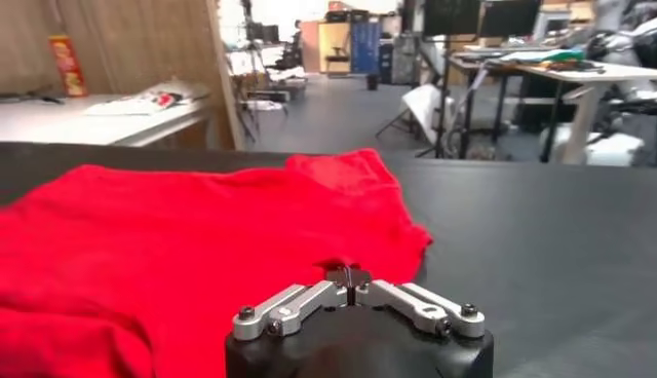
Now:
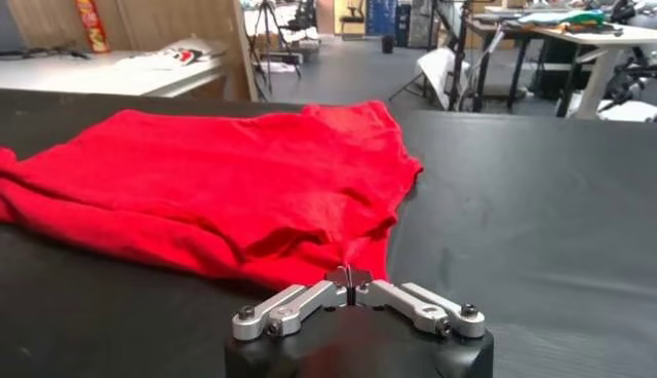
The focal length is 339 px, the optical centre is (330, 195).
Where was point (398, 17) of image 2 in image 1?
[381, 56]
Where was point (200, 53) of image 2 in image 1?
[180, 97]
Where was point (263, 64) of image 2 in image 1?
[250, 102]
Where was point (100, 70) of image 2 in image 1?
[69, 116]
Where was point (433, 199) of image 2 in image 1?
[448, 283]
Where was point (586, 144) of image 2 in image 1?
[612, 198]
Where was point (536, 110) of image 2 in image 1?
[520, 142]
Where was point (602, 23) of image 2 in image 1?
[582, 61]
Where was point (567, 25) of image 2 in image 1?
[549, 63]
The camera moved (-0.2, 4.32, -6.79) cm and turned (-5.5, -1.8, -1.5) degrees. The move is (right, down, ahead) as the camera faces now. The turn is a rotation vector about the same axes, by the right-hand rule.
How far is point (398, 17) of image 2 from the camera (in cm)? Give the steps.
Match in image 1: (381, 56)
Lens distortion: small
With the camera's turn undone = (381, 56) rotated by (5.5, 1.8, 1.5) degrees = (399, 17)
Shift in x = 399 − 398 = 1 px, too small to triangulate
Depth ≈ 582.0 cm
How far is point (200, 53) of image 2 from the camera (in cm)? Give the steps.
Match in image 1: (180, 97)
Lens distortion: small
With the camera's turn undone = (180, 97) rotated by (5.5, 1.8, 1.5) degrees = (191, 58)
Shift in x = 191 − 200 = -9 px, too small to triangulate
Depth ≈ 108.9 cm
